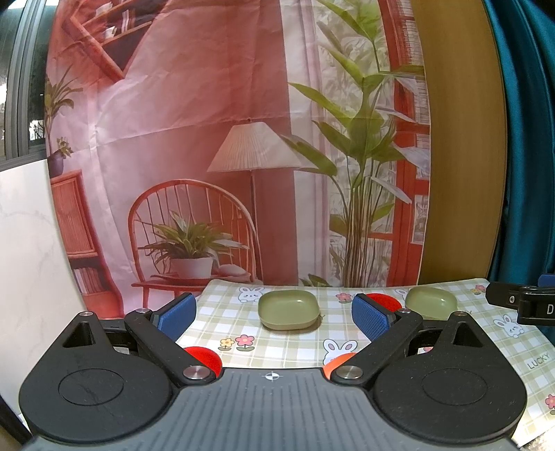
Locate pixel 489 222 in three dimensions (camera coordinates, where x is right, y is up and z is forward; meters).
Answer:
(0.709, 0.040, 0.625)

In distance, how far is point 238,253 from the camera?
2.534 feet

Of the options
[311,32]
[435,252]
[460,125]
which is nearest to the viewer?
[311,32]

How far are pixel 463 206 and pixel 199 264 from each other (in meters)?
0.853

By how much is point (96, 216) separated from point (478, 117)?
124.9cm

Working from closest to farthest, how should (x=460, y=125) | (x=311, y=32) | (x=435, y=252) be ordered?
(x=311, y=32), (x=460, y=125), (x=435, y=252)

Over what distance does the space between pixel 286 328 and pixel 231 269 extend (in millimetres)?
310

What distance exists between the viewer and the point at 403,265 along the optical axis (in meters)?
0.720

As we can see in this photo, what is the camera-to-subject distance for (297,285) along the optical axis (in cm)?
80.9

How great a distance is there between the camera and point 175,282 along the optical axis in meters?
0.826

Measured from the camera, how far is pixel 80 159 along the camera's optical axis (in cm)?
63.0

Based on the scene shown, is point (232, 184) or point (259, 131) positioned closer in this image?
point (259, 131)

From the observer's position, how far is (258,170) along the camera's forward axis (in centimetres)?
65.3

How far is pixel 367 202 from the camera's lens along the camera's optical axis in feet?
2.196

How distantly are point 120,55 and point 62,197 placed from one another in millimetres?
502

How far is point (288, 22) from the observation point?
498 mm

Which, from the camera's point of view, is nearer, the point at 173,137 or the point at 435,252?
the point at 173,137

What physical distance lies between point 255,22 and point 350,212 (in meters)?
0.578

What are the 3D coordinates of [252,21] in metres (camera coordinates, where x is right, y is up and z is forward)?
(-0.052, 0.546, 0.499)

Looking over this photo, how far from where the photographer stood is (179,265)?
79.3 cm

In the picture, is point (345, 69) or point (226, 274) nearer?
point (345, 69)

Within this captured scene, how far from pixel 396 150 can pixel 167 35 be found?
699 millimetres

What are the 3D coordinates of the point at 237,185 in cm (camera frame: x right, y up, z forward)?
(-9.3, 12.9, 67.1)
